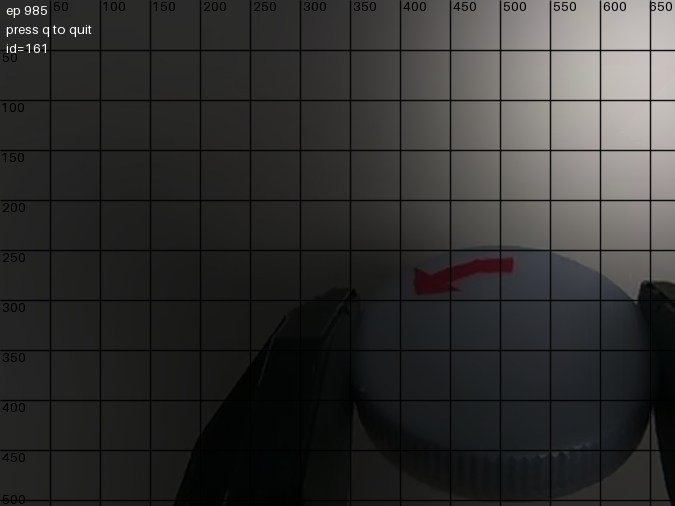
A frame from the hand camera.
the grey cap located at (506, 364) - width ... 1.8 inches
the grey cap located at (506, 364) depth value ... 4.2 inches
